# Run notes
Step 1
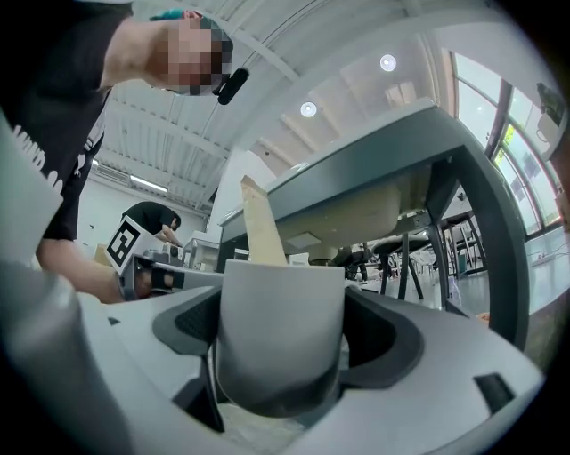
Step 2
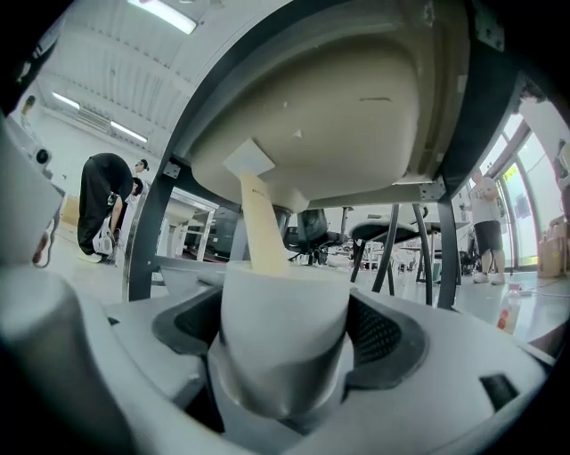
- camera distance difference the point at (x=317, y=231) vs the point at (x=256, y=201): 80 centimeters.
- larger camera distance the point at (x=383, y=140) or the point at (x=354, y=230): The point at (x=354, y=230).
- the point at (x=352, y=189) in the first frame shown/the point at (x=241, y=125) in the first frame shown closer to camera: The point at (x=352, y=189) in the first frame shown.
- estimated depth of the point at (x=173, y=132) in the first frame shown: 175 centimeters.
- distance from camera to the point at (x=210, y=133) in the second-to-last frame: 204 centimeters.
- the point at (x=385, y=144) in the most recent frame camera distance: 12 centimeters.
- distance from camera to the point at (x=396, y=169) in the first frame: 13 centimeters.
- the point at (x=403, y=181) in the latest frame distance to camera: 27 centimeters.
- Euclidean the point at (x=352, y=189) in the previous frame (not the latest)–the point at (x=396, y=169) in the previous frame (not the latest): 6 centimeters.
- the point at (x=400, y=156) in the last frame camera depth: 13 centimeters.
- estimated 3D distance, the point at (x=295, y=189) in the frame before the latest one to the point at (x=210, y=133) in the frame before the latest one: 281 centimeters.
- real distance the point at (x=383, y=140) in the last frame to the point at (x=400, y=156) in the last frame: 4 centimeters.
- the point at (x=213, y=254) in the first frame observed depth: 86 centimeters.
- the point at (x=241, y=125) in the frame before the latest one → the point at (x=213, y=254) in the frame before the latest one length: 222 centimeters.
